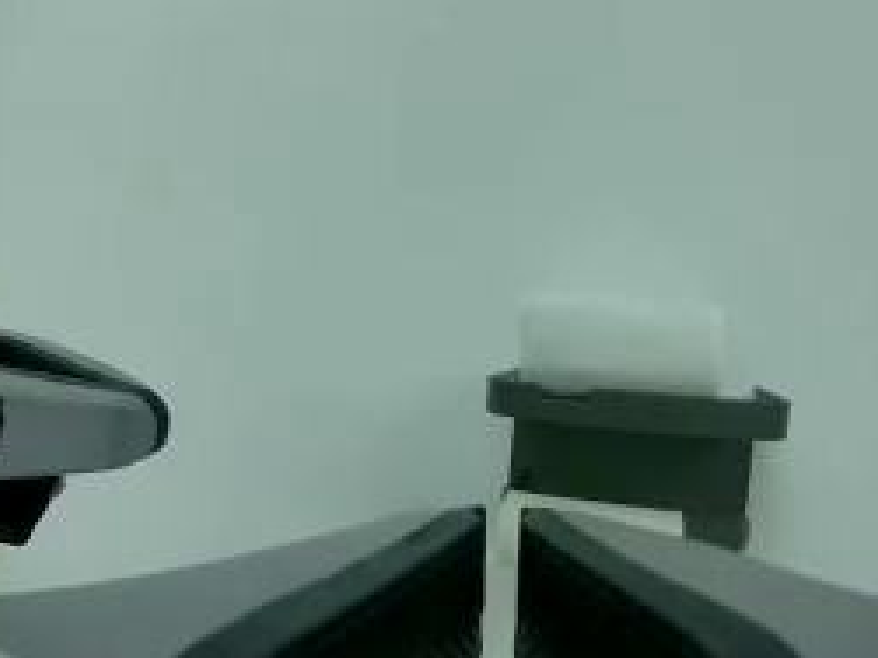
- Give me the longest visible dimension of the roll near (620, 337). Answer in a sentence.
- I make the roll near (620, 337) about 0.105 meters.
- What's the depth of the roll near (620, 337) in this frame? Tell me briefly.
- Roughly 0.265 meters.
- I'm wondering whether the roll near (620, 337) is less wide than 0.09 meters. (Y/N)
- Y
